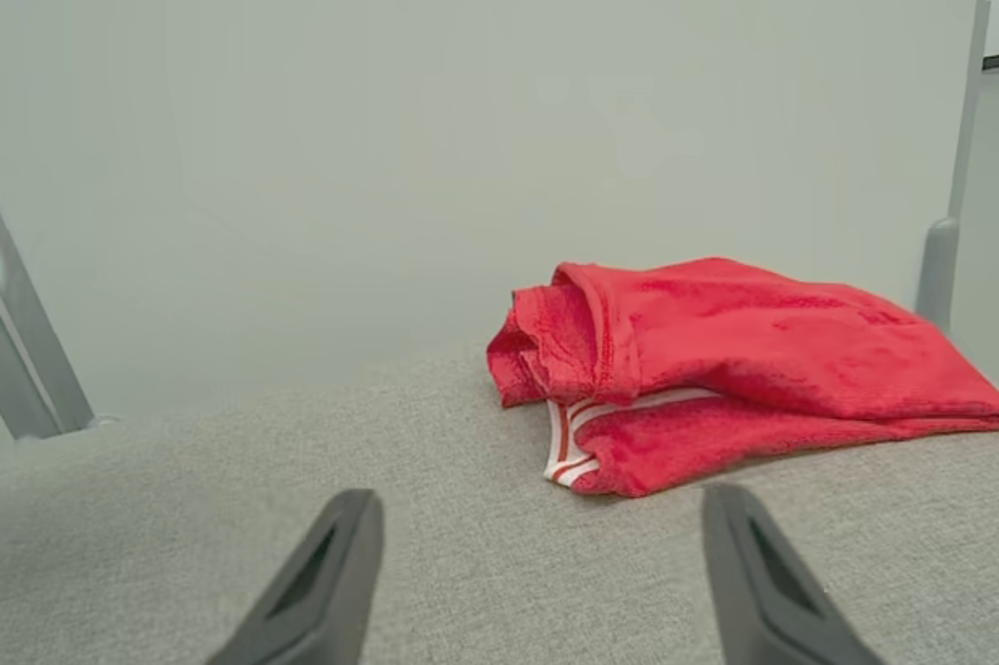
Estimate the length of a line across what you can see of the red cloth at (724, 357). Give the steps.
Real size: about 21.4 cm
Opposite edges: (503, 398), (925, 321)
Size in pixels = sqrt((925 - 503)^2 + (398 - 321)^2) = 429 px
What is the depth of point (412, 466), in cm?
36.2
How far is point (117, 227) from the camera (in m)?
0.701
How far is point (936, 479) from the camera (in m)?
0.319
